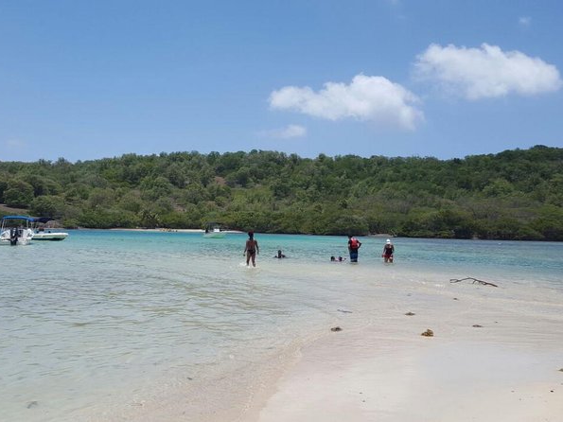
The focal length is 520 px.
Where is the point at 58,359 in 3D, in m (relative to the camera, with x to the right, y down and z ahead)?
(-3.37, 2.24, 7.75)

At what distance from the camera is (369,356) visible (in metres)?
8.50

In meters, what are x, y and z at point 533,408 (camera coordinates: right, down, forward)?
(2.84, 2.22, 5.85)

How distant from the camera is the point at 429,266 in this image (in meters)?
33.4

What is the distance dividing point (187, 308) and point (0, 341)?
4811 mm

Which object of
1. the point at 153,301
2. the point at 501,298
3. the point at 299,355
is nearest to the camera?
the point at 299,355

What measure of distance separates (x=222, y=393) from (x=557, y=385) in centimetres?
437

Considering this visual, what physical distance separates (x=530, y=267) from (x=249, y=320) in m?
29.3

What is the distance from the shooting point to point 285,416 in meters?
5.50

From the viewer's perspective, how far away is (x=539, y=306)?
624 inches

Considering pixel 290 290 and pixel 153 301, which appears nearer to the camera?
pixel 153 301

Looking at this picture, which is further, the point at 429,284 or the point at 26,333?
the point at 429,284

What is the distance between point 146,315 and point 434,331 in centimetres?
636

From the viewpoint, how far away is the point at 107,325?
10.4m

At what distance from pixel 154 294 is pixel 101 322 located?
4652mm

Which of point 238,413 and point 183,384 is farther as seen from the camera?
point 183,384

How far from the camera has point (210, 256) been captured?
35912mm

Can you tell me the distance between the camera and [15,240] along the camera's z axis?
43.5 metres

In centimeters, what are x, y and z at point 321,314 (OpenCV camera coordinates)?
(100, 261, 1299)

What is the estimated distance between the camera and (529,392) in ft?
21.3

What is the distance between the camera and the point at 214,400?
610 cm

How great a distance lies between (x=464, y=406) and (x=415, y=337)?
14.4ft

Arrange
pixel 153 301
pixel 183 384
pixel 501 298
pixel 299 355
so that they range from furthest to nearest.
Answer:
pixel 501 298 → pixel 153 301 → pixel 299 355 → pixel 183 384
